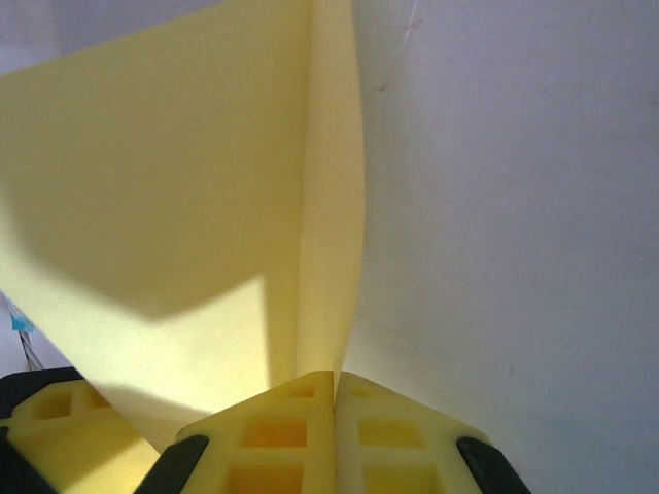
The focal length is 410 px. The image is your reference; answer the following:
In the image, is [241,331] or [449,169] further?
[241,331]

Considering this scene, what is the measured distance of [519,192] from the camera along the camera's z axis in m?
0.067

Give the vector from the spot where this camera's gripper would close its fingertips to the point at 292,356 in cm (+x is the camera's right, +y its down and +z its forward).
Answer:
(-1.1, -0.2, 2.2)

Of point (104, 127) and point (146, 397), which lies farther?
point (146, 397)

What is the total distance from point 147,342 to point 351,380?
64 mm

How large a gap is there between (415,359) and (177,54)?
0.286 feet

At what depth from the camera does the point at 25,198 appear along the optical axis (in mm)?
102

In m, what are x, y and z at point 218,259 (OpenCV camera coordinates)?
(-0.028, 0.003, 0.106)

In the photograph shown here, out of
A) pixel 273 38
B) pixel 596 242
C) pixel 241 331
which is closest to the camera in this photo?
pixel 596 242

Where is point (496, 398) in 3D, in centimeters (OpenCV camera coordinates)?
(3.3, 3.0, 7.9)

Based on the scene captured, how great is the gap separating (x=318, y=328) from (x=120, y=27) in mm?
129

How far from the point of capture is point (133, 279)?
0.356ft

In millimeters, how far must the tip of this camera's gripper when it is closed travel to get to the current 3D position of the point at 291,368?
26

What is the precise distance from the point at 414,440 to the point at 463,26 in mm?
70

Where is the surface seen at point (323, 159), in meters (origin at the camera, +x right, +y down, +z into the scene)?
(-0.001, -0.020, 0.092)

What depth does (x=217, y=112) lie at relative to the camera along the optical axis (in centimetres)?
9.3

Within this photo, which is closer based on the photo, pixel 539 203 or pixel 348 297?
pixel 539 203

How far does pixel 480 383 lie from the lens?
0.266ft

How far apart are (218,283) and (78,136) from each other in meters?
0.049

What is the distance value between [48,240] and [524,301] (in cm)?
11.3

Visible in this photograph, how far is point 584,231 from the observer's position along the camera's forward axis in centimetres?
6.2

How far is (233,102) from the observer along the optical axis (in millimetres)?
92

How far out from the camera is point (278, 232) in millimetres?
103

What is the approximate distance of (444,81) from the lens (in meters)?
0.070

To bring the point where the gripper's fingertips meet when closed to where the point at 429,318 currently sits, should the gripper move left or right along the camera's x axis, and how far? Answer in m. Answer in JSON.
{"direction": "right", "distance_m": 0.020}

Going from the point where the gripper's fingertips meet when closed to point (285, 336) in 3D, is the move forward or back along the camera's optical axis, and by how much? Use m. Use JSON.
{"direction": "forward", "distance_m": 0.019}

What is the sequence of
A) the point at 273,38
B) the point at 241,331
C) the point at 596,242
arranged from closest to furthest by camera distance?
the point at 596,242 → the point at 273,38 → the point at 241,331
